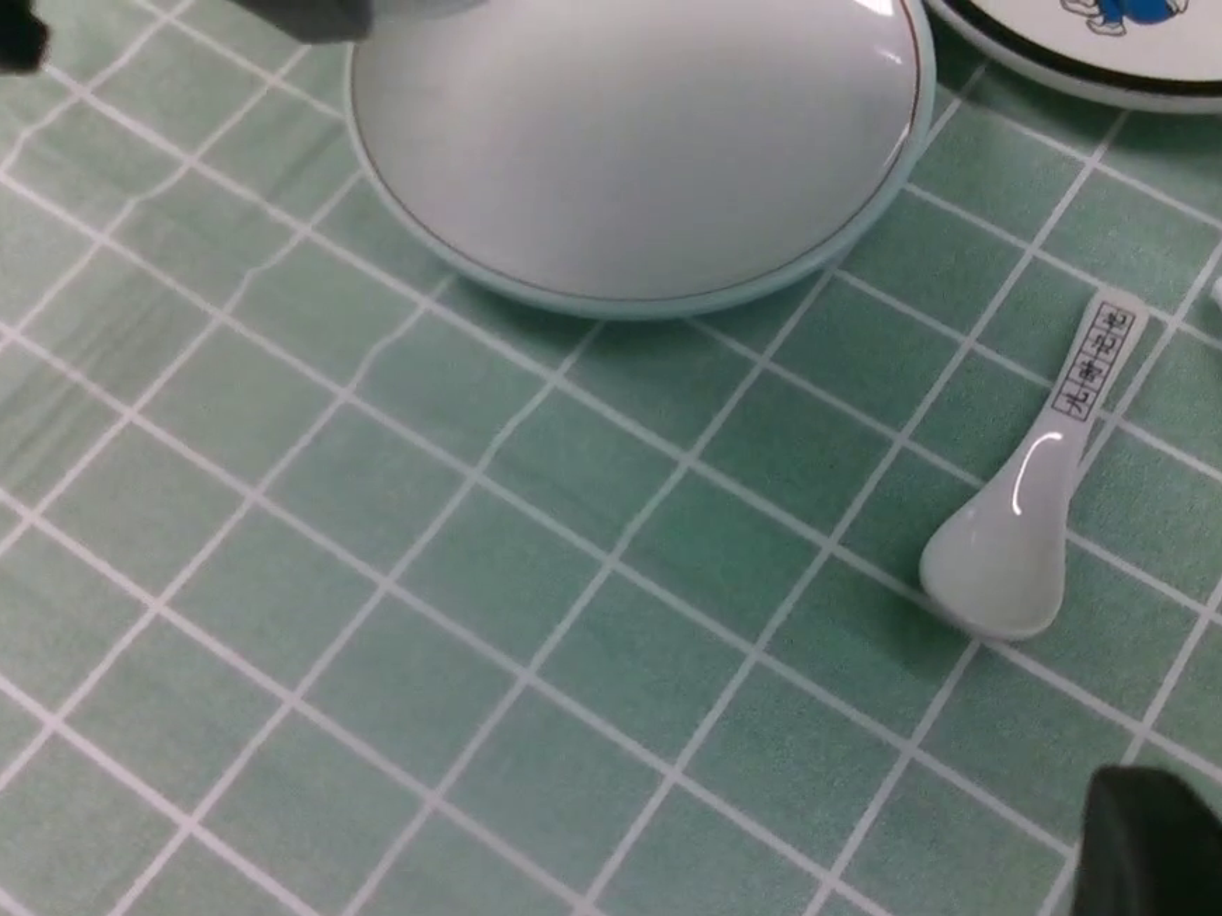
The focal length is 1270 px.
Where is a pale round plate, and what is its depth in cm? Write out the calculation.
Pixel: (637, 156)
Opposite edges: (364, 159), (914, 159)
Span in the image = 914 - 364 = 550 px
Actual span ≈ 16.8 cm
Distance = focal length · actual span / span in the image = 1270 · 16.8 / 550 = 38.8 cm
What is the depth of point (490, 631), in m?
0.349
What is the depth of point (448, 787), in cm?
33.2
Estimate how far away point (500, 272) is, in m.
0.374
